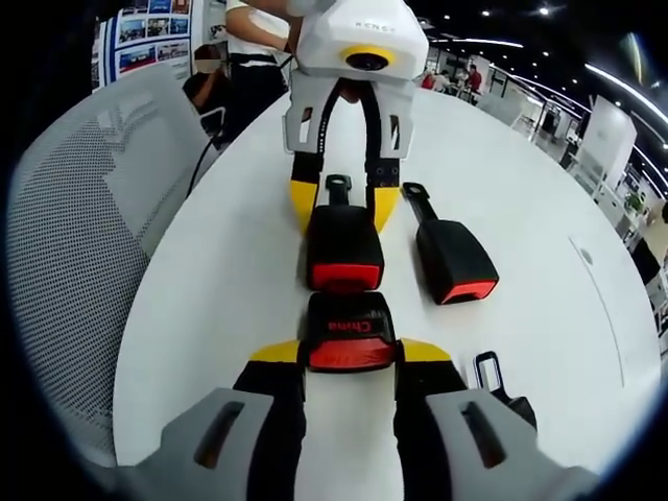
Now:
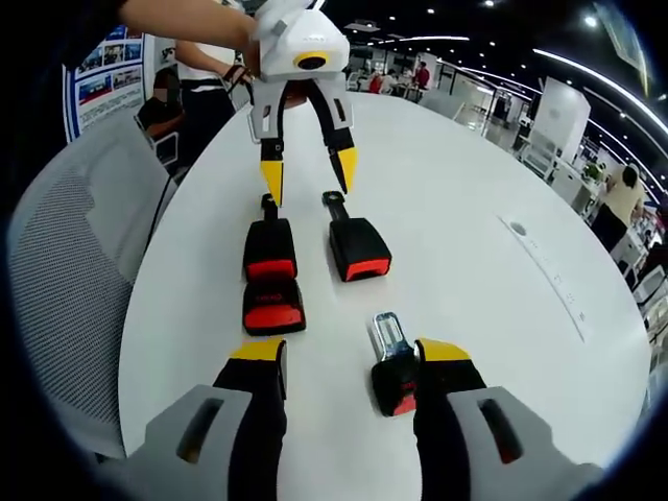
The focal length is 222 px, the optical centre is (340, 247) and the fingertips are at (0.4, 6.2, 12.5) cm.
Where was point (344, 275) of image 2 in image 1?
[441, 295]
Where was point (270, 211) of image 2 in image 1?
[338, 194]
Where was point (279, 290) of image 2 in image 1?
[365, 316]
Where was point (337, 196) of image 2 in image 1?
[420, 190]
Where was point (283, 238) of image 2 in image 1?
[365, 234]
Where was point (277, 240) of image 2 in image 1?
[356, 237]
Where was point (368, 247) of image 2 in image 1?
[473, 264]
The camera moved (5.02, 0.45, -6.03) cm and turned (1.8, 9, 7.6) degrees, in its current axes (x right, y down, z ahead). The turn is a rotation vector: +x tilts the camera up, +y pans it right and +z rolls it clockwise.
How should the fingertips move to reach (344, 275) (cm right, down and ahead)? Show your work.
Same point in image 1: (441, 295)
Lens distortion: too large to triangulate
Depth by eye ≈ 21.2 cm
Right of the camera = (x - centre x) × depth / focal length = (344 - 340) × 21.2 / 222 = 0.4 cm
Down from the camera = (y - centre y) × depth / focal length = (275 - 247) × 21.2 / 222 = 2.7 cm
Offset = (right, down, depth) - fingertips = (0.4, 2.7, 21.2) - (0.4, 6.2, 12.5) = (0.0, -3.5, 8.7) cm
Between the fingers? no
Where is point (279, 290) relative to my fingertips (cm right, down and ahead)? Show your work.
Same point in image 1: (365, 316)
Lens distortion: small
With the camera's turn undone = (365, 316) rotated by (-1.8, -9, -7.6) degrees = (340, 321)
Parallax in x = 340 - 279 = 61 px
Pixels from centre = 340 - 340 = 0 px
Depth = (focal length × move right - pixels from centre × move ahead) / parallax = (222 × 5.02 - 0 × (-6.03)) / 61 = (1114.44 - 0) / 61 = 1114.44 / 61 = 18.3 cm
Right of the camera ≈ -5.3 cm
Down from the camera ≈ 3.7 cm
Offset = (right, down, depth) - fingertips = (-5.3, 3.7, 18.3) - (0.4, 6.2, 12.5) = (-5.7, -2.5, 5.8) cm
Between the fingers? no
